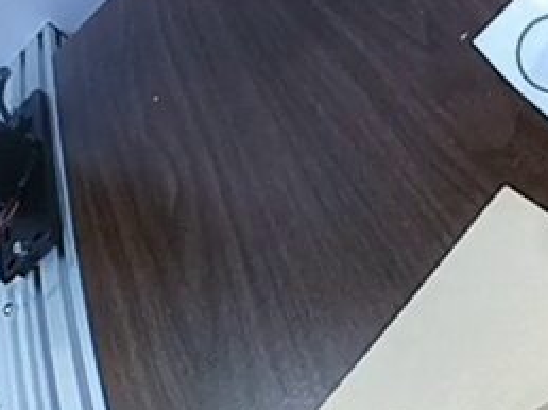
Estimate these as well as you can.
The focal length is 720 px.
1. Say how far the spot at (466, 166) is from the spot at (238, 183). I need it in mm. Roughly is fine.
144
2. Need the closer of the spot at (141, 215) and the spot at (47, 171) to the camera.
spot at (141, 215)
3. For my depth test, please say which of the spot at (238, 183) and the spot at (546, 49) is the farther object.
spot at (238, 183)
4. What distance separates the spot at (243, 340) from the camera? I need it in mm. Roughly is fine.
365
5. The spot at (164, 221) or the spot at (466, 166): which one is farther away from the camera?
spot at (164, 221)
6. What's the 3D distance the spot at (47, 171) to the spot at (546, 49)? I need it in mm. Roughly is fine.
429
7. Please determine how far apart the spot at (141, 215) and the spot at (243, 340) are. I need it in mm. Roughly is fine.
140
